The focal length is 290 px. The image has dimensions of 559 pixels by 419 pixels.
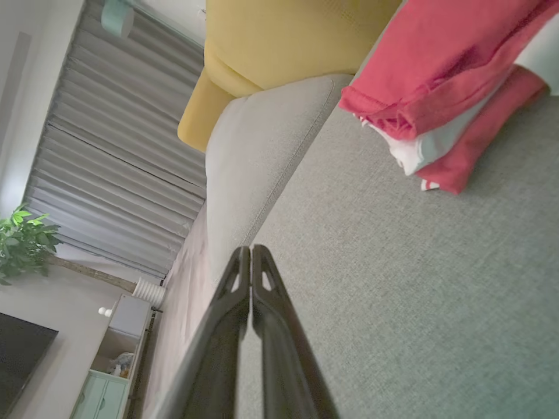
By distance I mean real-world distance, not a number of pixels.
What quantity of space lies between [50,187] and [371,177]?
13.939ft

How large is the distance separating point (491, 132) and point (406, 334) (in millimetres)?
111

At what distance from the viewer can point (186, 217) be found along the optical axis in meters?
3.851

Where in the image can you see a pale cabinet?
(108, 372)

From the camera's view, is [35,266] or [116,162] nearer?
[35,266]

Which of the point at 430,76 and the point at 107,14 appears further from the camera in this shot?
the point at 107,14

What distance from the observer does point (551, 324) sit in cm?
11.3

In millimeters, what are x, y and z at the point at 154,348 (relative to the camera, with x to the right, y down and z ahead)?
(-1213, 1347, 2567)

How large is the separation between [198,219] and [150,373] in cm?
191.5

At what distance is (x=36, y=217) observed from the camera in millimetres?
2951

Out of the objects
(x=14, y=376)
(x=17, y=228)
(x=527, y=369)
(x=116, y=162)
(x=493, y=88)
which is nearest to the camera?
(x=527, y=369)

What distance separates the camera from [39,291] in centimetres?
264.9

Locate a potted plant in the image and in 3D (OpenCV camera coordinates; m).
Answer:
[18,241], at (-2.595, 0.304, 2.535)

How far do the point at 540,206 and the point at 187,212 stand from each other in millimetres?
3941

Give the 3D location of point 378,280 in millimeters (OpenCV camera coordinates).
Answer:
(62, 45, 185)

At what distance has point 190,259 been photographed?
289.6cm

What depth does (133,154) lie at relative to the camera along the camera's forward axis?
11.320ft

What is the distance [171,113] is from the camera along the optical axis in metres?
3.427

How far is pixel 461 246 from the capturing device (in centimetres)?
15.4
